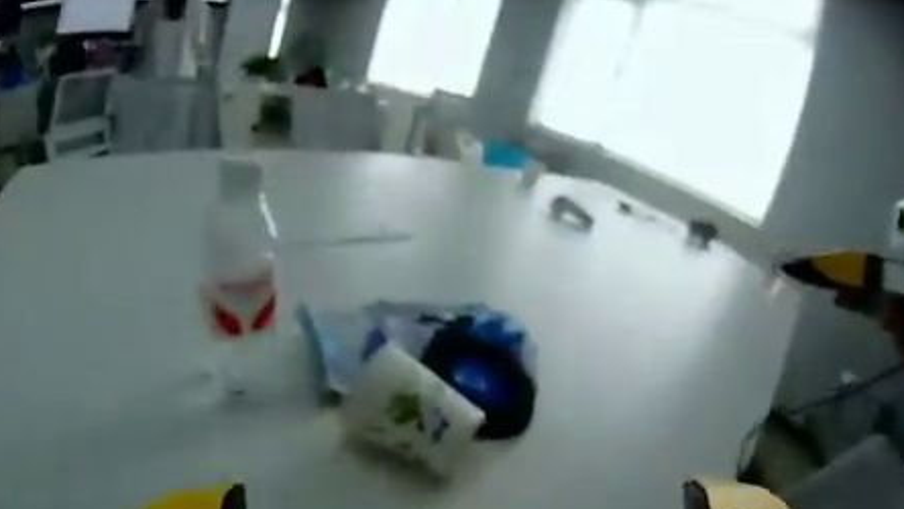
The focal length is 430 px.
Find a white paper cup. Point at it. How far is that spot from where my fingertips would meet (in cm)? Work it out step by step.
Where the fingertips would meet: pixel (444, 472), depth ≈ 12.4 cm
White paper cup: pixel (400, 406), depth ≈ 27.1 cm
Ahead = object depth − fingertip depth = 27.1 − 12.4 = 14.7 cm
Right of the fingertips ≈ -3.1 cm
Down from the fingertips ≈ 1.4 cm
Straight-line distance = √(ahead² + right² + down²) = √(14.7² + (-3.1)² + 1.4²) = 15.1 cm
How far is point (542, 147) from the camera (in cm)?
280.6
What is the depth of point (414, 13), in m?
3.522
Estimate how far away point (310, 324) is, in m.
0.367
